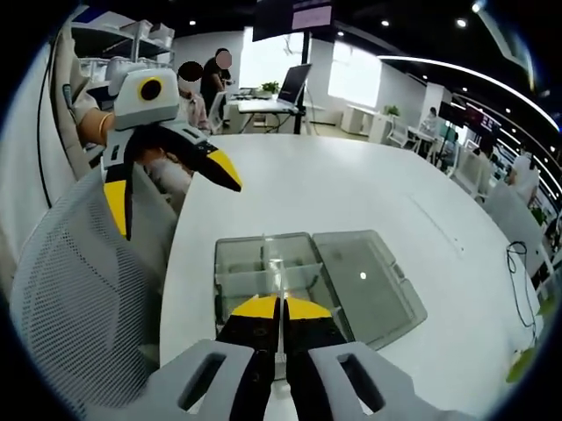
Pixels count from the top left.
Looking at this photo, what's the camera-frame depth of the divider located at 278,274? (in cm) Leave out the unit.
18.2

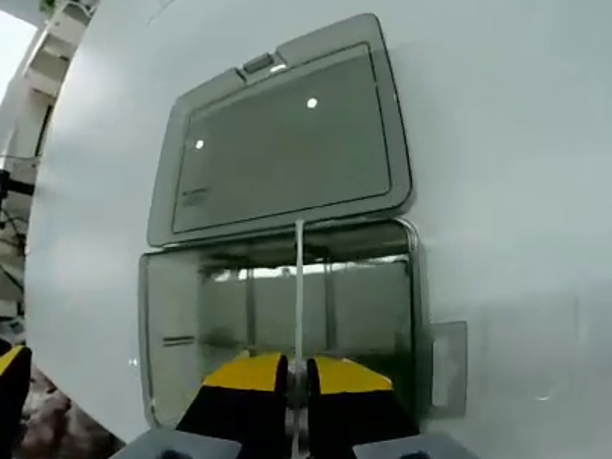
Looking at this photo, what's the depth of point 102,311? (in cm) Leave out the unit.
28.9

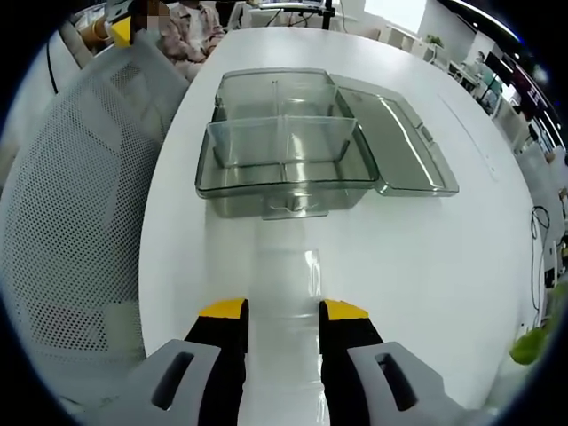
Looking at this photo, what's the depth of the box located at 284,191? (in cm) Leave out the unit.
10.5

